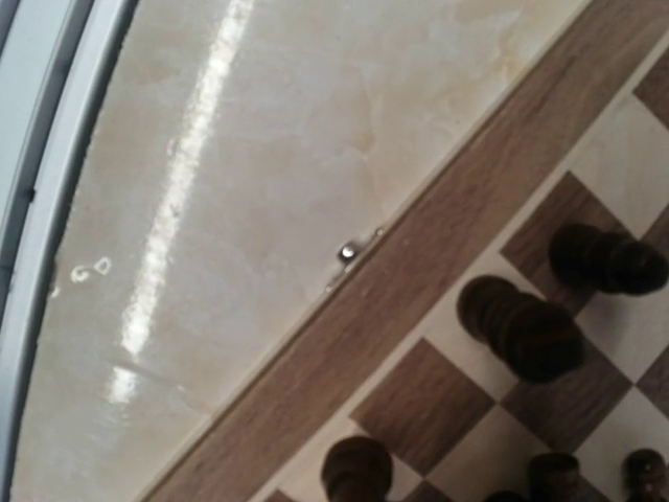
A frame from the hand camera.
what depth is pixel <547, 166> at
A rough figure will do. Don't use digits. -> one hundred forty millimetres
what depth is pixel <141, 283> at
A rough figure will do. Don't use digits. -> one hundred sixty-nine millimetres
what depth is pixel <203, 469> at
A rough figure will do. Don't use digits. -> one hundred forty-eight millimetres
